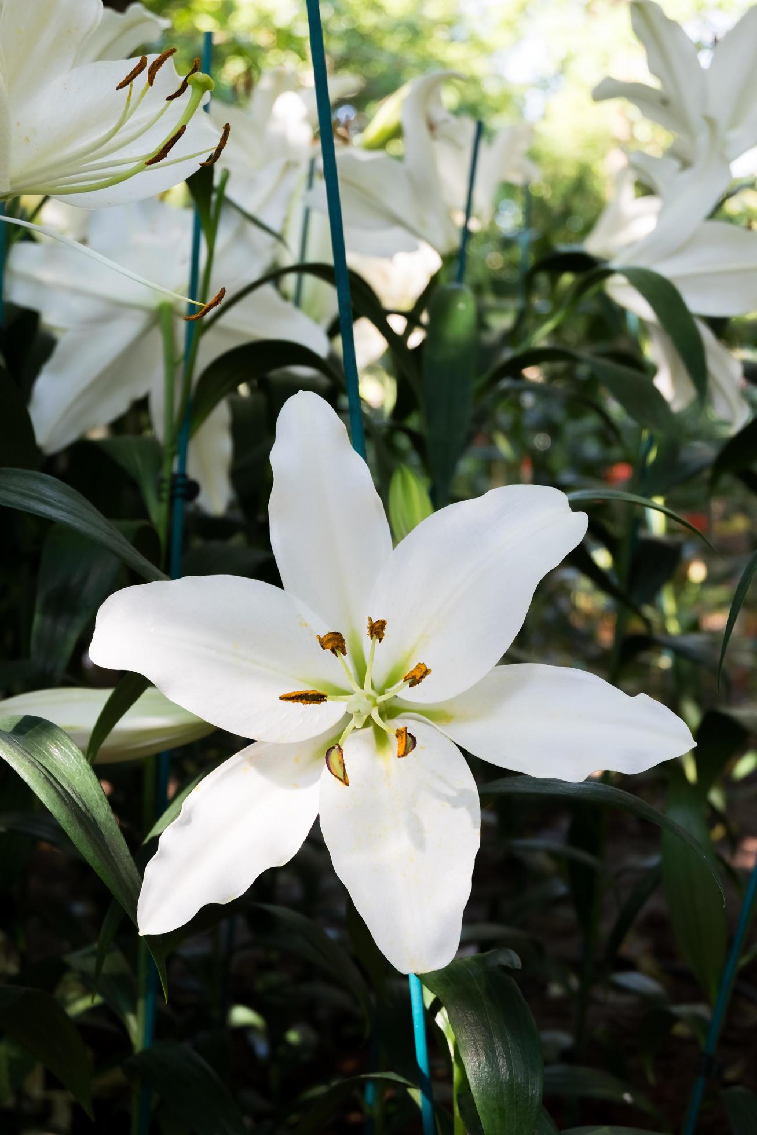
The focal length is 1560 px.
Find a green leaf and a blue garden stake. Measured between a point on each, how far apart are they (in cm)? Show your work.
Green leaf: pixel (596, 798), depth ≈ 51.3 cm
Blue garden stake: pixel (469, 203), depth ≈ 75.4 cm
Gap across the image ≈ 25.3 cm
Depth gap = 75.4 - 51.3 = 24.1 cm
Distance = √(gap across the image² + depth gap²) = √(25.3² + 24.1²) = 34.9 cm
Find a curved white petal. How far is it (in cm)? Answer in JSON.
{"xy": [560, 723], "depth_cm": 49.9}
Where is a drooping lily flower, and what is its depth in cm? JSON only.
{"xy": [366, 692], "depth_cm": 52.1}
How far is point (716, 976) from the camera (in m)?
0.707
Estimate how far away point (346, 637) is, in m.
0.532
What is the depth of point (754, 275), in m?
0.741
